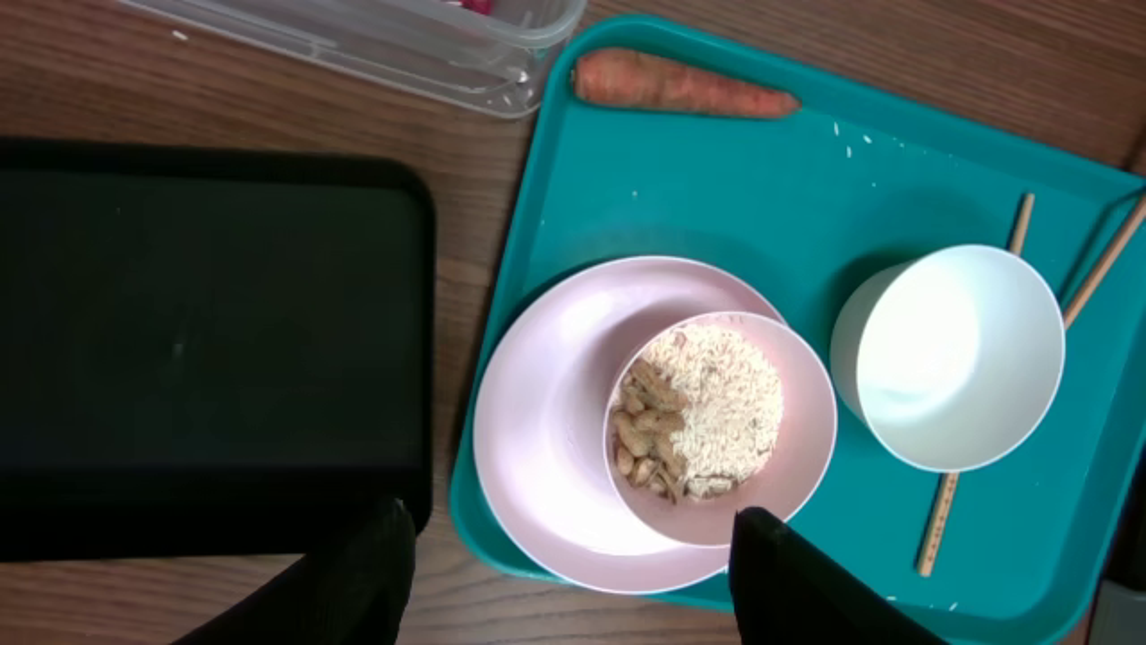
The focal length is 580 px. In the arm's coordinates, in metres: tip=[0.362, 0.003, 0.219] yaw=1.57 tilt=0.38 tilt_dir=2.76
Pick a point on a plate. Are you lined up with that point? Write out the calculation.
Plate: pixel (566, 346)
Where the gripper would land: (514, 349)
Error right in the picture ~ 0.027 m
Error up in the picture ~ 0.000 m
Picture right, in the arm's axes = (cos(yaw), sin(yaw)) = (cos(1.57), sin(1.57)) = (0.001, 1.000)
Picture up, in the arm's axes = (-sin(yaw), cos(yaw)) = (-1.000, 0.001)
Move = error right * picture right + error up * picture up = 0.027 * (0.001, 1.000) + 0.000 * (-1.000, 0.001) = (0.000, 0.027) m
Target = tip + move = (0.362, 0.003) + (0.000, 0.027) = (0.362, 0.030) m
Length of the move = sqrt(0.000**2 + 0.027**2) = 0.027 m
Lined up (within 0.02 m)? 0.027 >= 0.02, so no
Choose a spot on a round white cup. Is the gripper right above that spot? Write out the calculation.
Round white cup: pixel (949, 334)
Where the gripper would land: (514, 349)
Error right in the picture ~ 0.254 m
Error up in the picture ~ 0.004 m
Picture right, in the arm's axes = (cos(yaw), sin(yaw)) = (cos(1.57), sin(1.57)) = (0.001, 1.000)
Picture up, in the arm's axes = (-sin(yaw), cos(yaw)) = (-1.000, 0.001)
Move = error right * picture right + error up * picture up = 0.254 * (0.001, 1.000) + 0.004 * (-1.000, 0.001) = (-0.004, 0.254) m
Target = tip + move = (0.362, 0.003) + (-0.004, 0.254) = (0.358, 0.257) m
Length of the move = sqrt((-0.004)**2 + 0.254**2) = 0.254 m
Lined up (within 0.02 m)? 0.254 >= 0.02, so no
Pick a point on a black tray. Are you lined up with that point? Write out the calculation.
Black tray: pixel (217, 275)
Where the gripper would land: (514, 349)
Error right in the picture ~ -0.148 m
Error up in the picture ~ 0.037 m
Picture right, in the arm's axes = (cos(yaw), sin(yaw)) = (cos(1.57), sin(1.57)) = (0.001, 1.000)
Picture up, in the arm's axes = (-sin(yaw), cos(yaw)) = (-1.000, 0.001)
Move = error right * picture right + error up * picture up = -0.148 * (0.001, 1.000) + 0.037 * (-1.000, 0.001) = (-0.037, -0.148) m
Target = tip + move = (0.362, 0.003) + (-0.037, -0.148) = (0.325, -0.145) m
Length of the move = sqrt((-0.037)**2 + (-0.148)**2) = 0.153 m
Lined up (within 0.02 m)? 0.153 >= 0.02, so no
